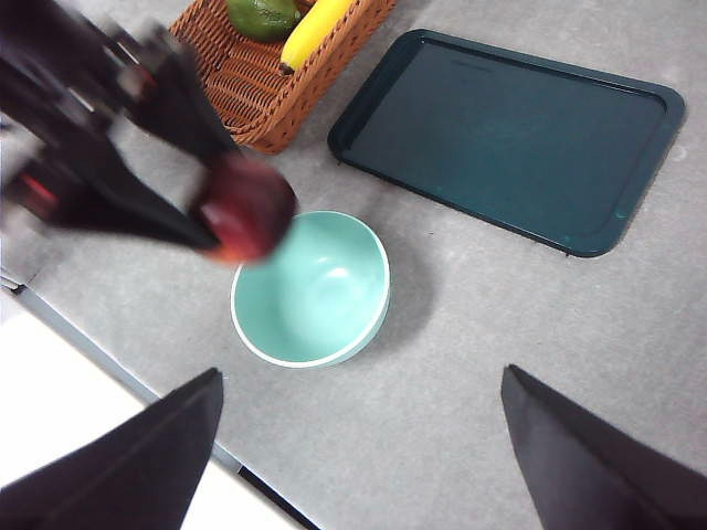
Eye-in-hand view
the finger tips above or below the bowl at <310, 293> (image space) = below
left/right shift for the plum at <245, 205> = 5.6 cm left
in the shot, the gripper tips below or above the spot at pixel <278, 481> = above
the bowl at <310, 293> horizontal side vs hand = left
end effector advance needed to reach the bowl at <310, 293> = 25.6 cm
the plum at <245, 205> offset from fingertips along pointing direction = 12.6 cm
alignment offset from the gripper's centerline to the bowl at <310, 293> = 4.1 cm left, then 9.3 cm down
